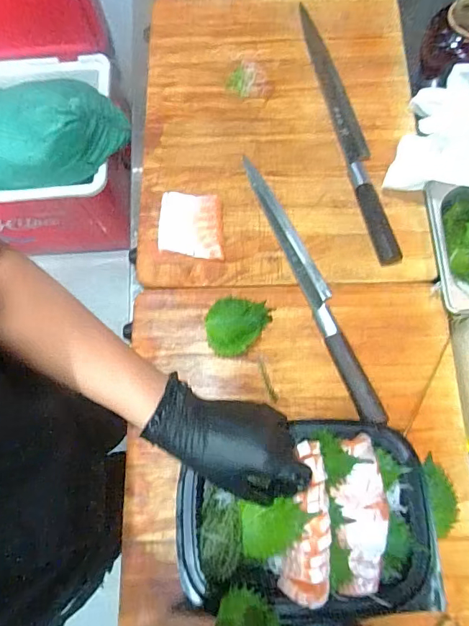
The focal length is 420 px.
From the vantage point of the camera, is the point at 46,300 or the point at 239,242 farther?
the point at 239,242

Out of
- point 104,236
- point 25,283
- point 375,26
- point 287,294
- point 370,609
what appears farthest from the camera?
point 104,236

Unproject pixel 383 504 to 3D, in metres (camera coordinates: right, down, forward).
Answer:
(0.148, 0.189, 0.412)

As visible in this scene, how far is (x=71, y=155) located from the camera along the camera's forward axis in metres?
1.030

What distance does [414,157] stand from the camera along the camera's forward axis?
1.817 ft

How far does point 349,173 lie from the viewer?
551mm

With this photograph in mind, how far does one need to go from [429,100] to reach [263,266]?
328 mm

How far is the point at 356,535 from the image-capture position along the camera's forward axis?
16.07 inches

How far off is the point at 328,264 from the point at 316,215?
0.231 feet

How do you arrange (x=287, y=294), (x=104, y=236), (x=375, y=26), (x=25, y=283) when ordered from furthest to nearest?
(x=104, y=236)
(x=375, y=26)
(x=287, y=294)
(x=25, y=283)

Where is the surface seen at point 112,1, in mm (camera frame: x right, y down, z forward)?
(-340, -870, 1160)

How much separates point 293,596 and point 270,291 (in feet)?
1.048

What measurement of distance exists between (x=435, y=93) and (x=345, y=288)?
1.018ft

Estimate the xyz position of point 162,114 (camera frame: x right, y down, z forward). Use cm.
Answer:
(-10.3, -28.3, 59.3)

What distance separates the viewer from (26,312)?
330 mm

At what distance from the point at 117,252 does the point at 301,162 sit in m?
1.047

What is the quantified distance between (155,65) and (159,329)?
40.9 centimetres

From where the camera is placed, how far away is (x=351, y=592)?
402mm

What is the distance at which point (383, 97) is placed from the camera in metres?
0.594

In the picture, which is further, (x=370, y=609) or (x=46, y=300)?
(x=370, y=609)

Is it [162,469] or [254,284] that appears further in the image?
[254,284]

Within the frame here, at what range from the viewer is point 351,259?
52.2cm

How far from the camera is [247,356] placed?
492mm
